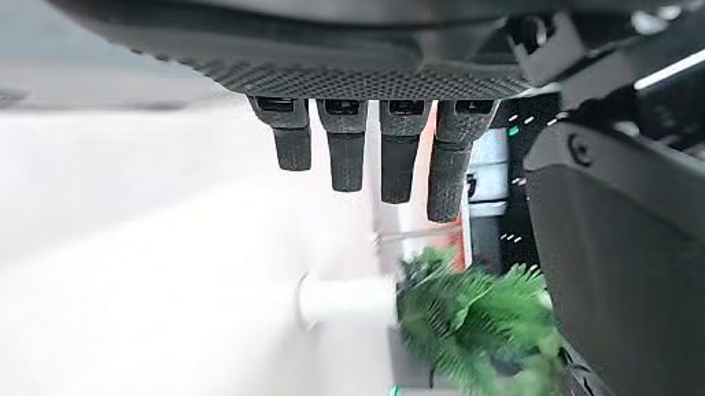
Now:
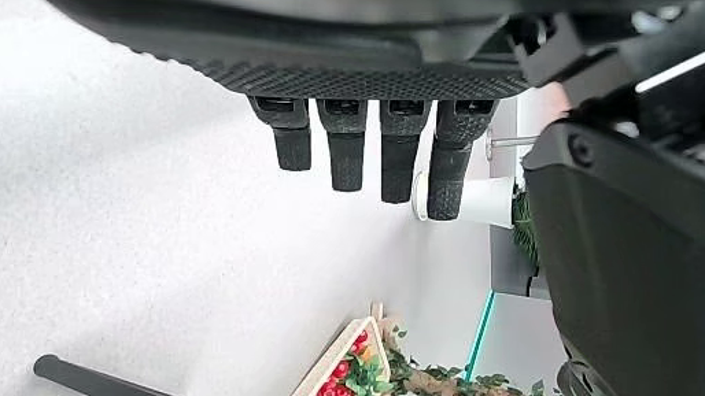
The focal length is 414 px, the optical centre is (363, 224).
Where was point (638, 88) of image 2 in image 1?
on the gripper
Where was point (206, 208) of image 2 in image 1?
[17, 358]
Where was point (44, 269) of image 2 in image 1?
out of view
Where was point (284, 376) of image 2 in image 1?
out of view
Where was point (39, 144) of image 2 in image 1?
out of view
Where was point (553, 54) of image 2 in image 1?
on the gripper
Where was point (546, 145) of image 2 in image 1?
on the gripper
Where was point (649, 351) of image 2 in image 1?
on the gripper
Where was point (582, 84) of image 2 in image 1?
on the gripper
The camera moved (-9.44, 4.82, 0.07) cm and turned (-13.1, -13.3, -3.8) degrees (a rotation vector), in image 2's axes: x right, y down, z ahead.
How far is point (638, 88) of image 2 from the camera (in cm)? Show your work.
In image 1: it moves with the camera, so can't triangulate
Depth by eye ≈ 5.5 cm
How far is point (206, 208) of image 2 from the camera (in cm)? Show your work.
In image 1: (17, 358)
Lens distortion: small
With the camera's turn undone = (17, 358) rotated by (13.1, 13.3, 3.8) degrees = (161, 231)
Parallax in x = 161 - 206 = -45 px
Pixels from centre = 161 - 363 = -202 px
Depth = (focal length · move right - pixels from centre · move ahead) / parallax = (414 · (-9.44) - (-202) · 0.07) / (-45) = (-3908.16 - (-14.14)) / (-45) = -3894.02 / (-45) = 86.5 cm
